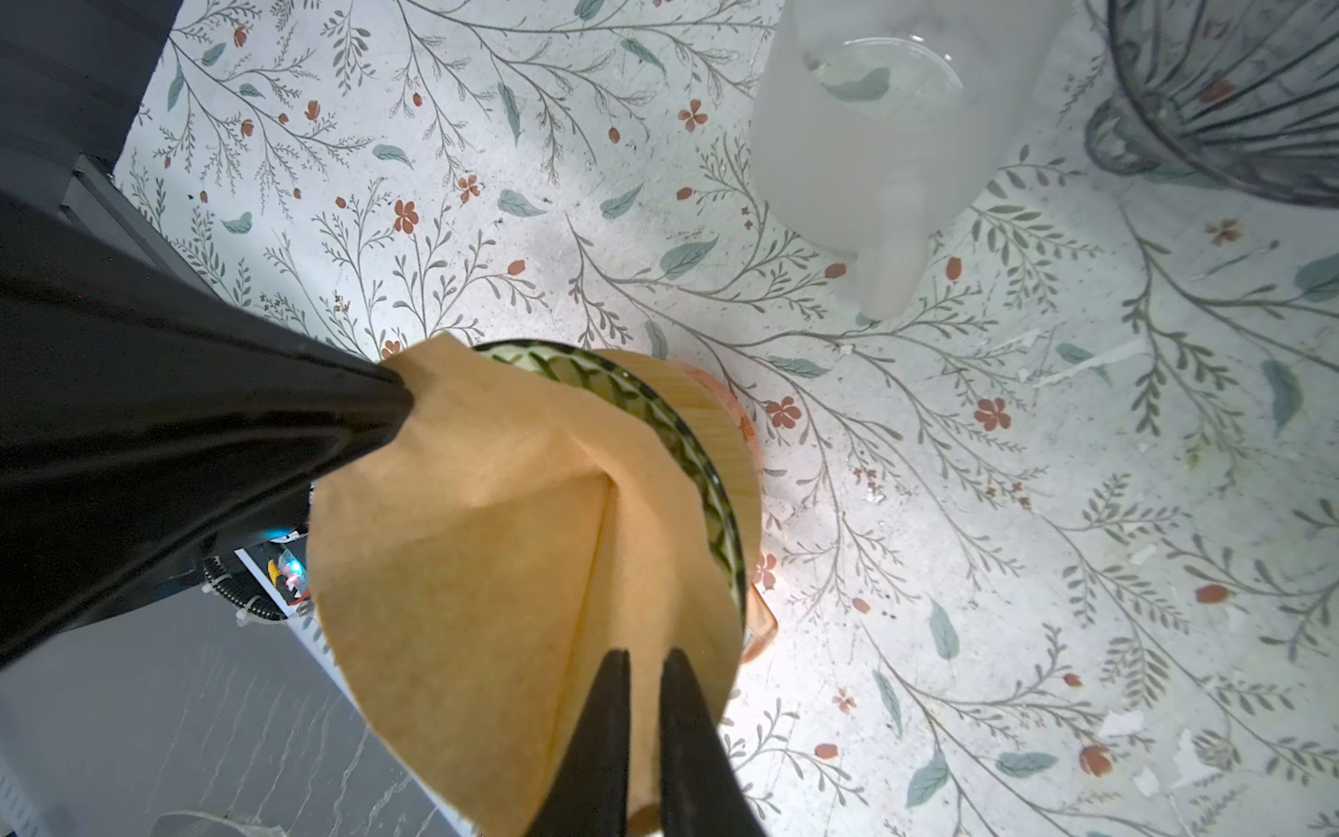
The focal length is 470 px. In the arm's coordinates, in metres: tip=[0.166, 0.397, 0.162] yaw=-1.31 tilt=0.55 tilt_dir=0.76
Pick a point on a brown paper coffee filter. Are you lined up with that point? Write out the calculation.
Brown paper coffee filter: at (471, 594)
Going straight down, the gripper lands at: (651, 656)
Gap right in the picture ≈ -0.050 m
Gap up in the picture ≈ 0.005 m
Picture right, in the arm's axes = (cos(yaw), sin(yaw)) = (cos(-1.31), sin(-1.31)) = (0.258, -0.966)
Picture up, in the arm's axes = (-sin(yaw), cos(yaw)) = (0.966, 0.258)
Move = gap right × picture right + gap up × picture up = -0.050 × (0.258, -0.966) + 0.005 × (0.966, 0.258) = (-0.008, 0.050) m
New position = tip + move = (0.166, 0.397) + (-0.008, 0.050) = (0.158, 0.447) m
Distance to move = √((-0.008)² + 0.050²) = 0.051 m
Lined up (within 0.02 m)? 0.051 ≥ 0.02, so no
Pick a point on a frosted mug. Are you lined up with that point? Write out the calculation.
Frosted mug: at (895, 88)
Going straight down, the gripper lands at: (651, 656)
Gap right in the picture ≈ 0.079 m
Gap up in the picture ≈ 0.187 m
Picture right, in the arm's axes = (cos(yaw), sin(yaw)) = (cos(-1.31), sin(-1.31)) = (0.258, -0.966)
Picture up, in the arm's axes = (-sin(yaw), cos(yaw)) = (0.966, 0.258)
Move = gap right × picture right + gap up × picture up = 0.079 × (0.258, -0.966) + 0.187 × (0.966, 0.258) = (0.201, -0.028) m
New position = tip + move = (0.166, 0.397) + (0.201, -0.028) = (0.367, 0.369) m
Distance to move = √(0.201² + (-0.028)²) = 0.203 m
Lined up (within 0.02 m)? 0.203 ≥ 0.02, so no
